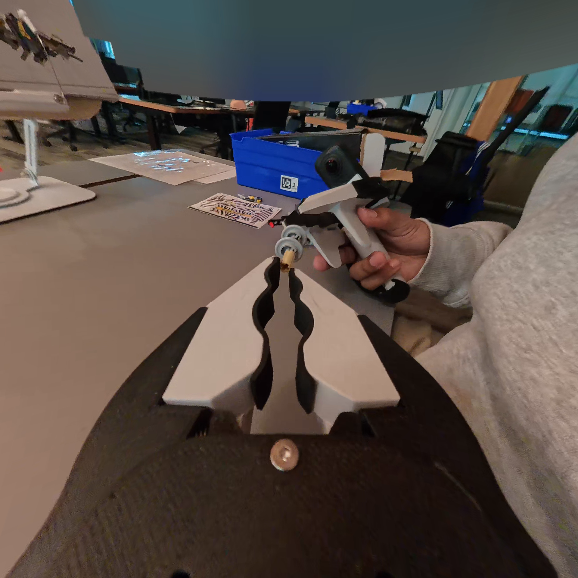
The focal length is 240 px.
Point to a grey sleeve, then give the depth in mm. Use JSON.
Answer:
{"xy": [500, 344], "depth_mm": 145}

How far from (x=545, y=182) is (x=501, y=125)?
18.487 ft

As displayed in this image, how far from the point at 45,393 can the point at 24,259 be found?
20.2 centimetres

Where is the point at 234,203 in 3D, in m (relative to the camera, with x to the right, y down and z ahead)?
(-0.109, -0.170, 0.485)

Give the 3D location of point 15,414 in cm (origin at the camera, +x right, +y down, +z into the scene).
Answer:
(-17.8, 8.2, 15.8)

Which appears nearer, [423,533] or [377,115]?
[423,533]

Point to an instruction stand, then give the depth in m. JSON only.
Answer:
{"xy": [31, 94], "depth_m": 0.302}

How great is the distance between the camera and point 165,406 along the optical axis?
63mm

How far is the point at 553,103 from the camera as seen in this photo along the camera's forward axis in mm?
3846

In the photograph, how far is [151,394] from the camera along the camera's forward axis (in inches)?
2.59

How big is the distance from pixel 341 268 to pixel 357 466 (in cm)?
30.6

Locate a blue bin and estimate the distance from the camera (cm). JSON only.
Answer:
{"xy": [269, 166], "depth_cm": 52.5}

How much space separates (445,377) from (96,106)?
569 mm

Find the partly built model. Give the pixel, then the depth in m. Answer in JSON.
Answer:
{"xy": [292, 246], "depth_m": 0.150}

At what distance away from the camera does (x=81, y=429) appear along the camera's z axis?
0.156 metres

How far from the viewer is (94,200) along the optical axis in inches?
16.62

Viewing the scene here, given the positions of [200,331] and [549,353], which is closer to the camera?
[200,331]

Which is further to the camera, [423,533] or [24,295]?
[24,295]

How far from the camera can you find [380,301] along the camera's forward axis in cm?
29.7

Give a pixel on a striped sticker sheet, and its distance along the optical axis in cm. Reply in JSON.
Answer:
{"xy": [234, 211], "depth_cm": 45.8}

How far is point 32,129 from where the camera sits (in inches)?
13.75

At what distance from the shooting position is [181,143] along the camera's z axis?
4.235 metres
